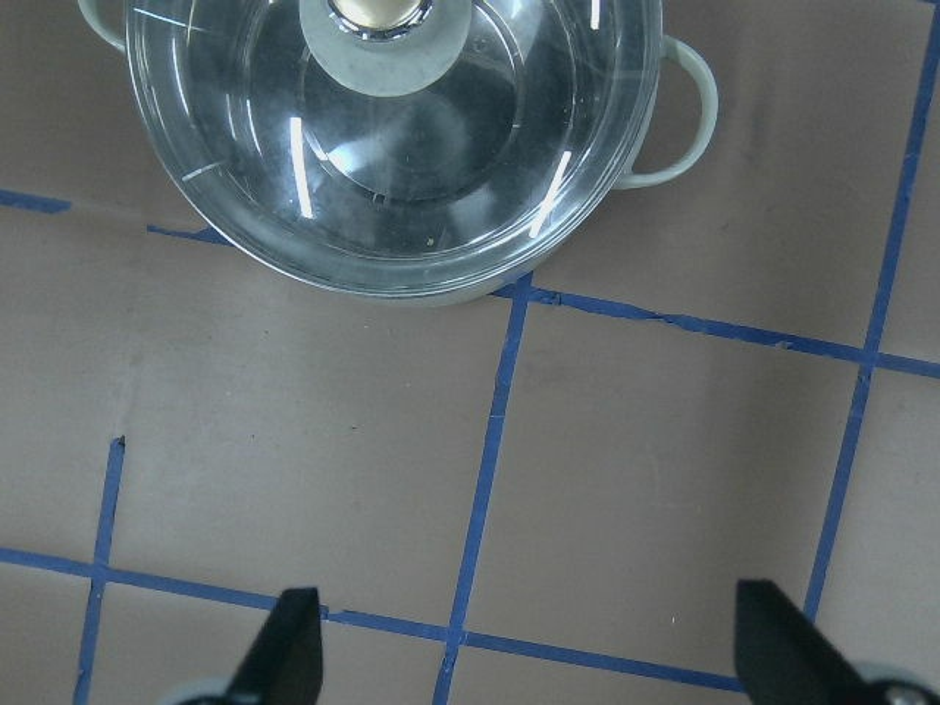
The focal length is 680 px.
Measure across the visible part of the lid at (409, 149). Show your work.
True size ≈ 21.7 cm
Endpoints: (156, 149), (629, 149)
Apparent size = 629 − 156 = 473 px
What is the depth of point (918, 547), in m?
0.465
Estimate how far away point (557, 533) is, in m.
0.462
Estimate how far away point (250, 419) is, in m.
0.456
